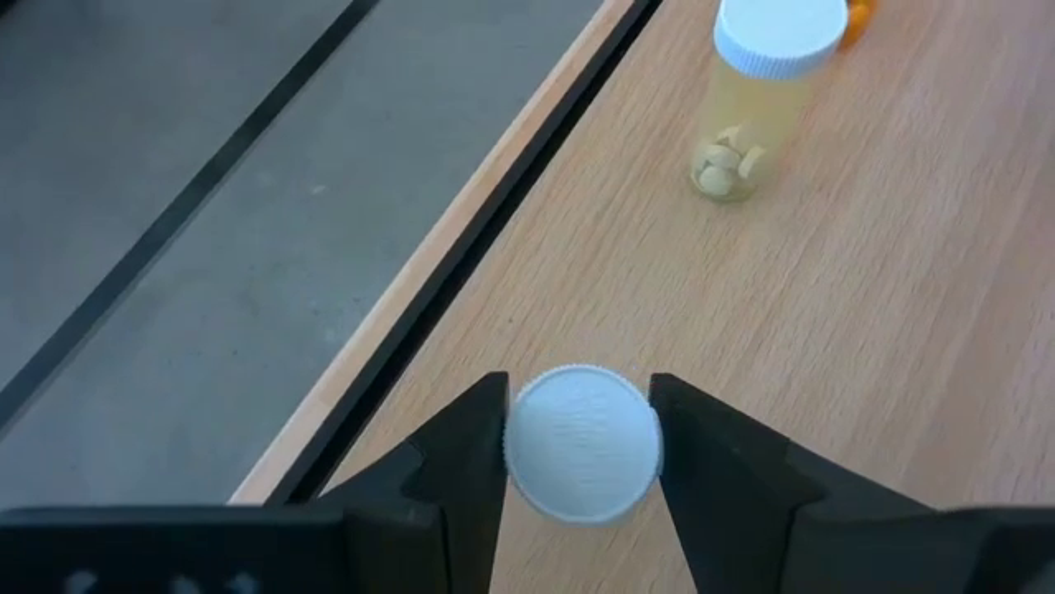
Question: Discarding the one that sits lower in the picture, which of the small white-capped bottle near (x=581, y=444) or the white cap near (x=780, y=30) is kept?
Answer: the white cap

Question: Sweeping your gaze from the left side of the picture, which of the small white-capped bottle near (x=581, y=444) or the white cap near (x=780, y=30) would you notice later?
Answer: the white cap

